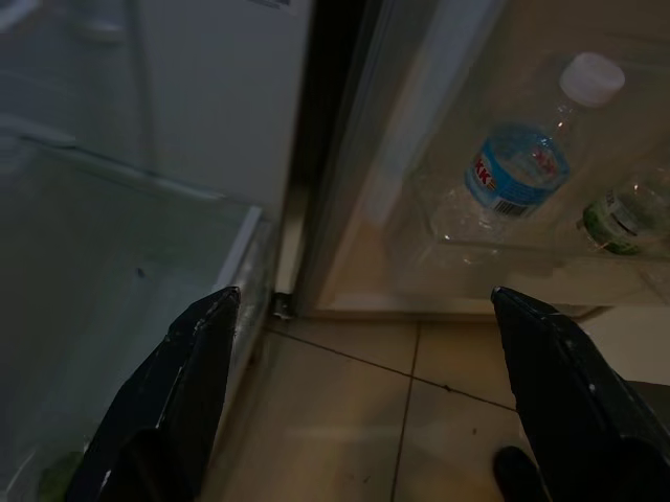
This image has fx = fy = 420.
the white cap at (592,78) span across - 0.029 m
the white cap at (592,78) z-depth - 0.214 m
